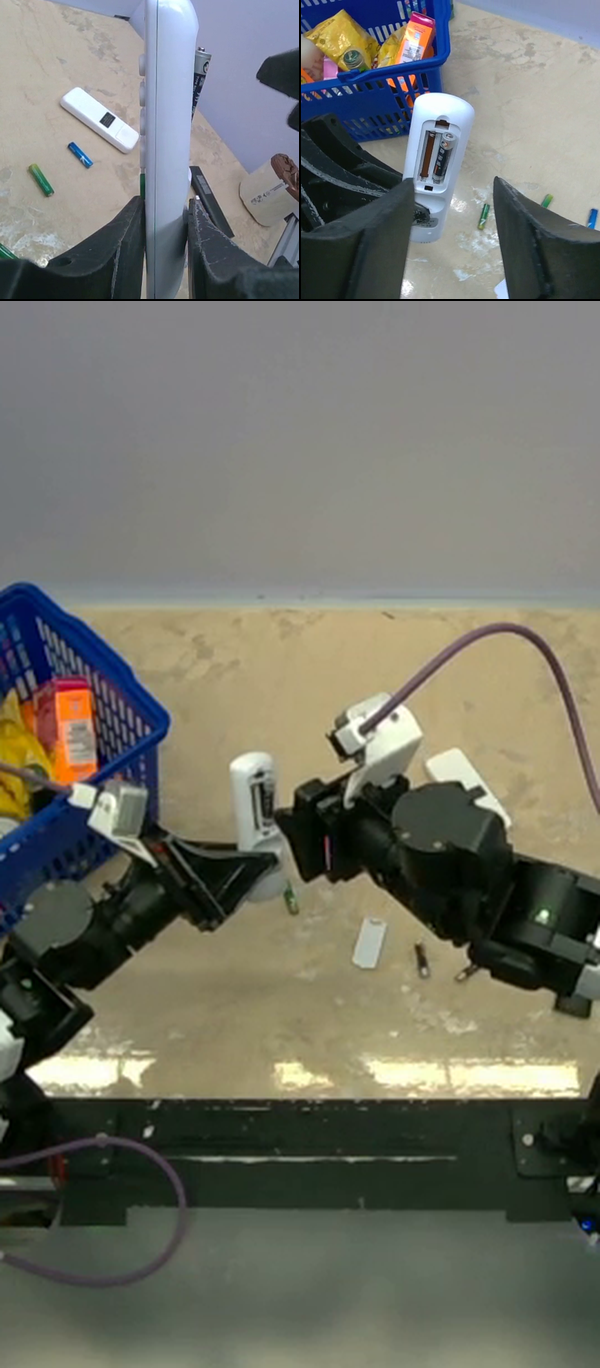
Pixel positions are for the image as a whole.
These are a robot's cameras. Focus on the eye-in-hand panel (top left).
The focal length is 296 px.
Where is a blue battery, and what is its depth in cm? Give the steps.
Position in the image: (79, 154)
Edges: (69, 143), (91, 166)
Size in the image = sqrt((91 - 69)^2 + (166 - 143)^2) = 32 px
True size ≈ 4.5 cm
Distance from the camera = focal length * true size / size in the image = 296 * 4.5 / 32 = 41.6 cm
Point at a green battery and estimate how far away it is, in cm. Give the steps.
Position in the image: (41, 179)
Edges: (30, 164), (51, 195)
Size in the image = sqrt((51 - 30)^2 + (195 - 164)^2) = 37 px
True size ≈ 4.5 cm
Distance from the camera = focal length * true size / size in the image = 296 * 4.5 / 37 = 36.0 cm
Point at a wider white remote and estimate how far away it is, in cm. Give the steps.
Position in the image: (99, 119)
Edges: (66, 93), (134, 146)
Size in the image = sqrt((134 - 66)^2 + (146 - 93)^2) = 86 px
True size ≈ 13.3 cm
Distance from the camera = focal length * true size / size in the image = 296 * 13.3 / 86 = 45.8 cm
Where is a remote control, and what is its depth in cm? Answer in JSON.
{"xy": [168, 165], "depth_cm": 11.2}
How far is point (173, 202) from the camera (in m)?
0.118
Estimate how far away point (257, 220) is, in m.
0.632
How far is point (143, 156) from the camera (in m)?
0.114
